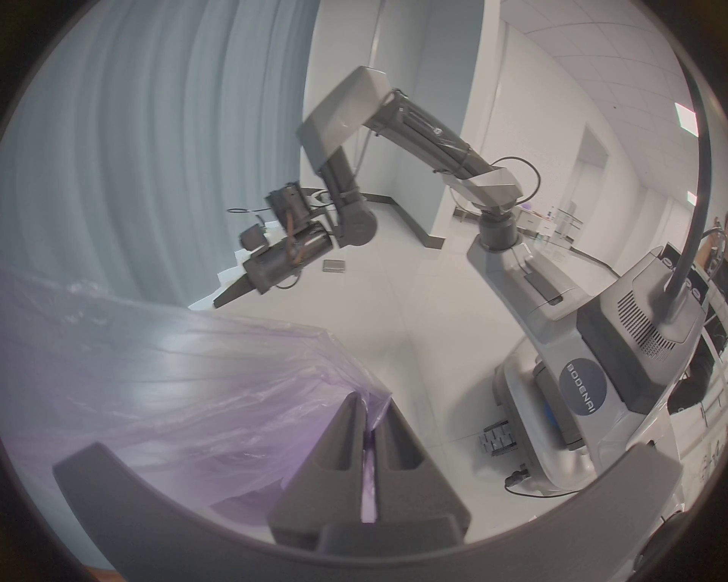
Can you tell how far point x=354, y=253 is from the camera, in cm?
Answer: Somewhere near 111.8 cm.
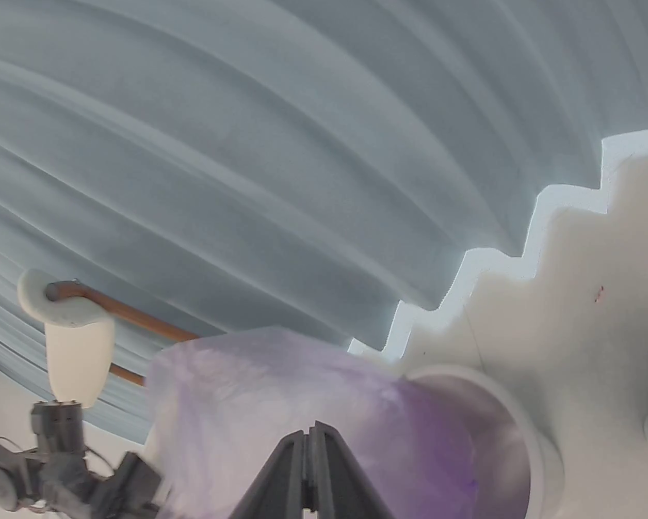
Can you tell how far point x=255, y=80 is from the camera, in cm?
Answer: Somewhere near 37.8 cm.
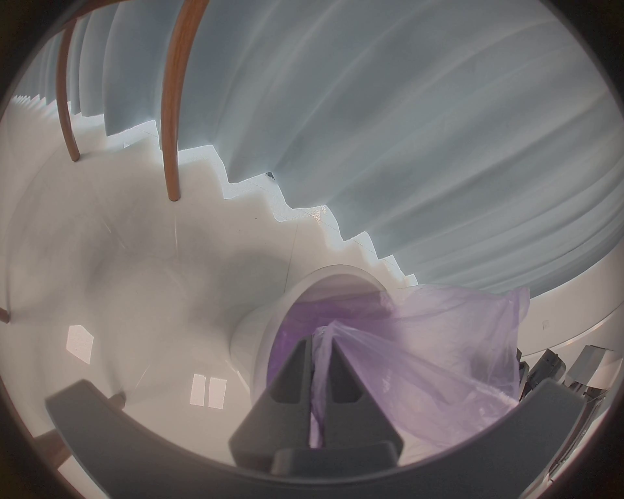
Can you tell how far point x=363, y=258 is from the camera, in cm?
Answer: Somewhere near 63.5 cm.
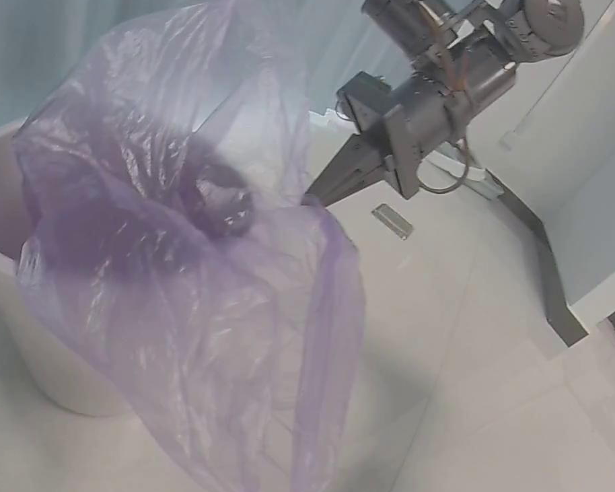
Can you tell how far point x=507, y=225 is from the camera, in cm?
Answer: Somewhere near 173.0 cm.
